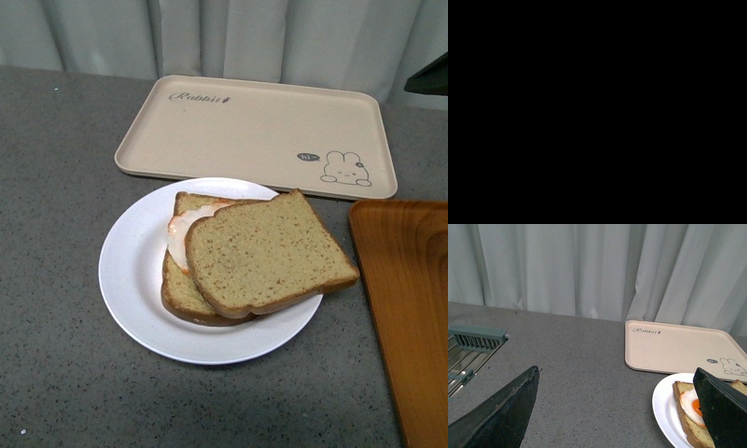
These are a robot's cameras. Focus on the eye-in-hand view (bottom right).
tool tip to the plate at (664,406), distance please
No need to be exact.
About 13 in straight-line.
